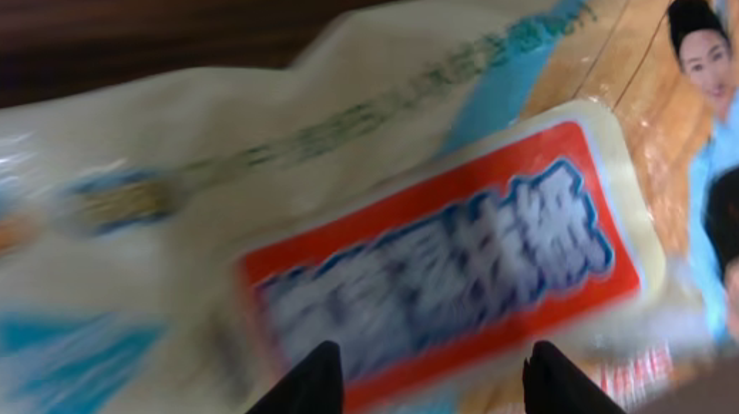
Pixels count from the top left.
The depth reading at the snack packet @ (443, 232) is 104 millimetres.
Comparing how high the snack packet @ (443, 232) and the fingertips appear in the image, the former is higher.
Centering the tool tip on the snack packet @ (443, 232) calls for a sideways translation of 4 millimetres to the right.
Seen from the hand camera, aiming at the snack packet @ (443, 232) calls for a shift up.
